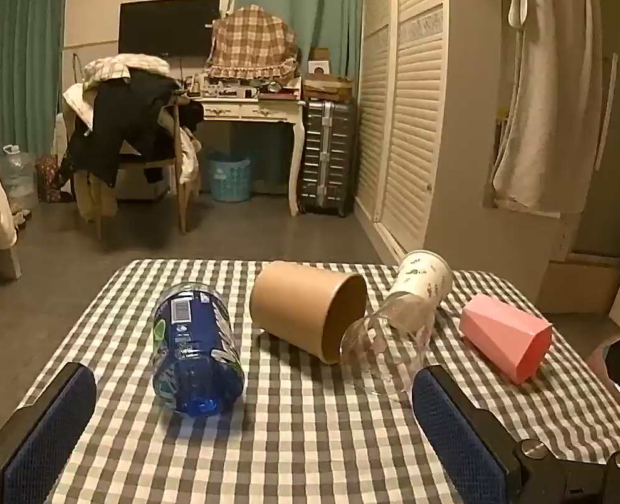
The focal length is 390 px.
What's the camera's distance to point (479, 95) in centimetres?
112.4

is point (292, 315) nearer to camera compared to point (112, 494)
Write 1 for yes and 0 for no.
0

Camera distance of point (324, 306) in centimetres?
32.0

